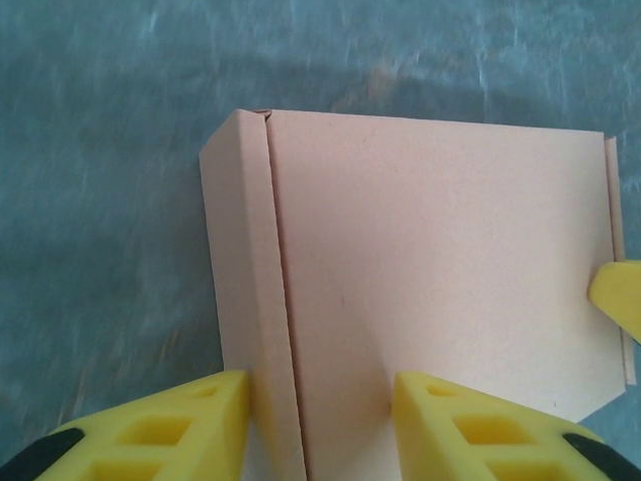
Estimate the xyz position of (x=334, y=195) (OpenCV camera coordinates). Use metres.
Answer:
(0.003, -0.010, 0.090)

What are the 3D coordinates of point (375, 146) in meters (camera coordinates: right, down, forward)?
(0.013, -0.023, 0.096)

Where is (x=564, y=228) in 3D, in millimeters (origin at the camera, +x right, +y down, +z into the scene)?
(83, -4, 136)

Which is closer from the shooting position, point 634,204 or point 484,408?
point 484,408

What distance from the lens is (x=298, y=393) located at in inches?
3.25

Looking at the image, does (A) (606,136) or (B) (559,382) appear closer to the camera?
(B) (559,382)

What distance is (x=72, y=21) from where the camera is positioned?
10.1cm

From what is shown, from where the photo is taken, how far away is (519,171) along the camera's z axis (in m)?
0.125

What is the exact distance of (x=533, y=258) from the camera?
0.413 ft

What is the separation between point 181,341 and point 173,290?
0.015 meters

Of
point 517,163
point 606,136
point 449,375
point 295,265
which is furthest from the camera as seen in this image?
point 606,136

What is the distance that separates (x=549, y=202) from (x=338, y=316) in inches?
3.52

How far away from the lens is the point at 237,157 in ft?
0.273

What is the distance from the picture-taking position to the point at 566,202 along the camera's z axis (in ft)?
0.452

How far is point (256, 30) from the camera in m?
0.127

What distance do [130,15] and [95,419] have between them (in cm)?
10.2

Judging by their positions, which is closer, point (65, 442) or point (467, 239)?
point (65, 442)

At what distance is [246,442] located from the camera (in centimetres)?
9.2

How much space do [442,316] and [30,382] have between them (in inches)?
4.03

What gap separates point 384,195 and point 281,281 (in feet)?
0.110

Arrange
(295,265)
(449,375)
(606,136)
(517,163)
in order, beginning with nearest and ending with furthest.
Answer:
(295,265)
(449,375)
(517,163)
(606,136)

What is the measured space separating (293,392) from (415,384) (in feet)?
0.083

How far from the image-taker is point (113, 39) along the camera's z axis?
0.105 m
